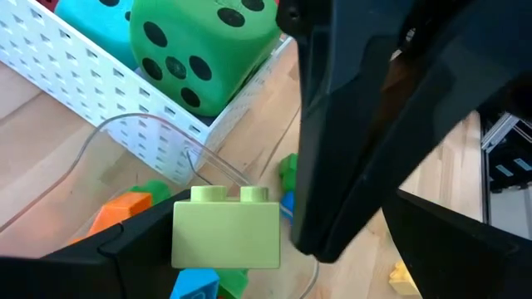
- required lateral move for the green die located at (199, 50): left
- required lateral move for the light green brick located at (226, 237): left
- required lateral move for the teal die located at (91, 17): left
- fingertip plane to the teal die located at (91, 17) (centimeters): 14.5
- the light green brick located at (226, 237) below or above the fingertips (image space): below
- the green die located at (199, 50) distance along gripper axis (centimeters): 7.2
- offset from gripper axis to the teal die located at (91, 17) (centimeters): left by 15.5; up by 8.5
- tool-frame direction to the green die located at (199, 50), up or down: up
